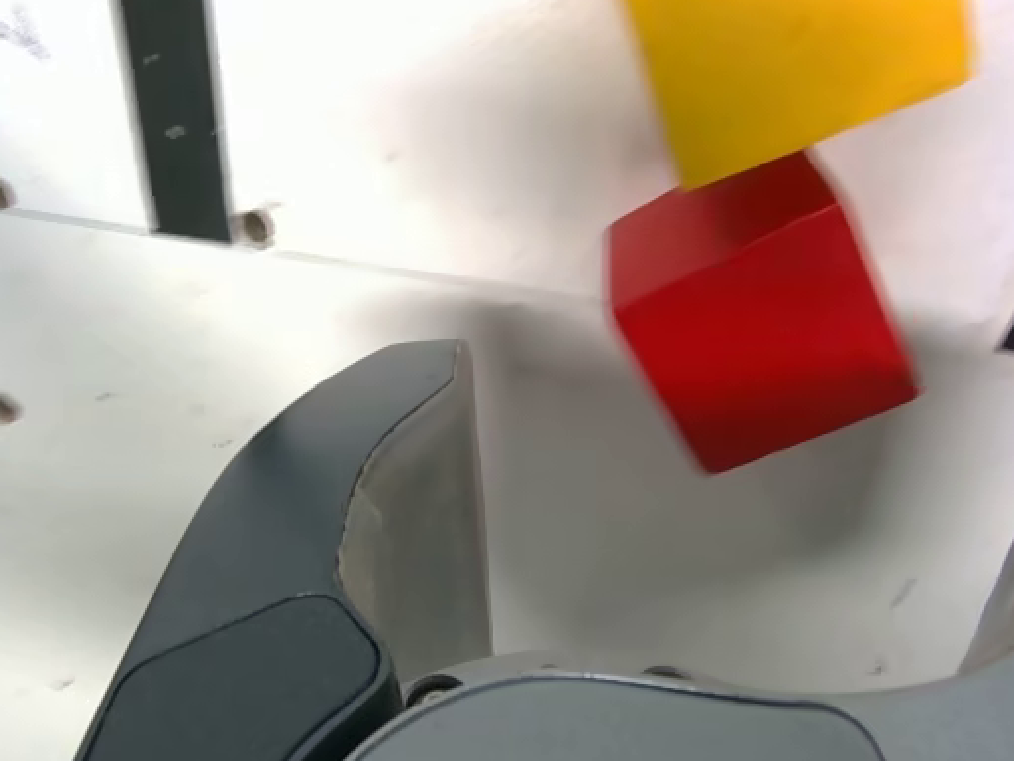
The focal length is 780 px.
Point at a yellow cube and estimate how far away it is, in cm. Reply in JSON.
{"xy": [795, 42], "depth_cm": 10.2}
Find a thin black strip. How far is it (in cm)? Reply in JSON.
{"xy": [167, 82], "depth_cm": 15.9}
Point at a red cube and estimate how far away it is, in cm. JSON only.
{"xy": [759, 312], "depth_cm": 12.5}
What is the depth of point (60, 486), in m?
0.236
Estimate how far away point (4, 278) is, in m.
0.194
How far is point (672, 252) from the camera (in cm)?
13.2
